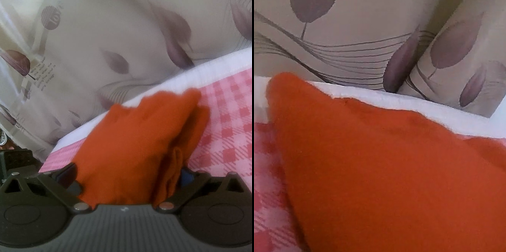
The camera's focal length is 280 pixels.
<question>Looking at this photo, is point <296, 186> farther from the camera than the leaf-patterned curtain @ <352, 3>? True or false?</question>
<answer>false</answer>
<question>I need to know: is point <372, 96> nearer the camera than point <317, 186> is? True or false?</question>
<answer>false</answer>
<question>I'm trying to tell which is farther from the camera, point <353, 73> or point <407, 152>.</question>
<answer>Point <353, 73> lies farther out.</answer>
<question>Give an estimate of the distance between the leaf-patterned curtain @ <352, 3> and point <372, 96>.</question>
<answer>Estimated: 11.6 centimeters.</answer>
<question>Where along the depth axis is point <390, 163>, counting from the camera?</question>
<answer>15.1 centimeters from the camera.</answer>
<question>Kindly provide the distance between point <341, 234> and point <353, 73>.</question>
<answer>Best guess: 26.3 centimeters.</answer>
<question>From this vantage point, how far off is point <341, 234>?</question>
<answer>Approximately 12.1 centimeters.</answer>
